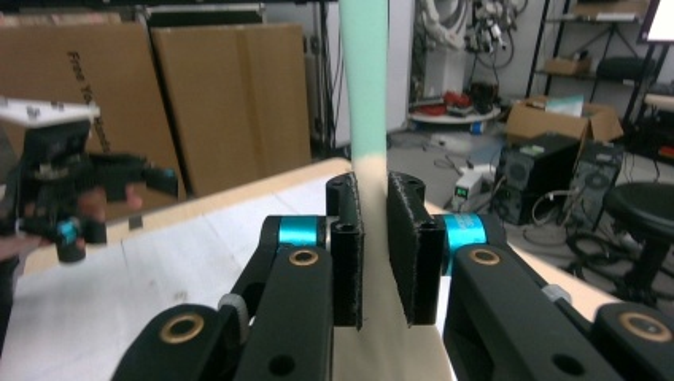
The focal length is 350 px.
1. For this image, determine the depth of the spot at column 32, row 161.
~29.9 cm
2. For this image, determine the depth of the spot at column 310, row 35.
~222.2 cm
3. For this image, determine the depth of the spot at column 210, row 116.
~181.2 cm
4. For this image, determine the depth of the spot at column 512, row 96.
~317.8 cm
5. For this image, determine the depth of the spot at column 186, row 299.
~41.0 cm
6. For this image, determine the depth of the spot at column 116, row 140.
~164.6 cm
